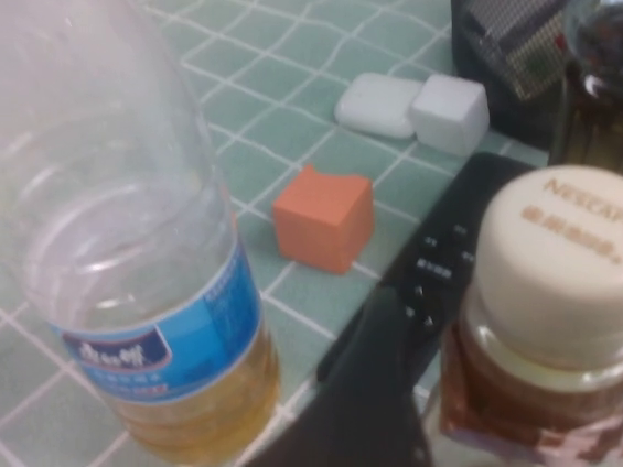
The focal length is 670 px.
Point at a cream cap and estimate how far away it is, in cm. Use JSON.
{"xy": [577, 257], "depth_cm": 11.3}
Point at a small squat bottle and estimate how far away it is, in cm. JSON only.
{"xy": [547, 346], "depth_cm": 12.0}
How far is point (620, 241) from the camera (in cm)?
11.4
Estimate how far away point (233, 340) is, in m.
0.222
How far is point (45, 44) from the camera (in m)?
0.144
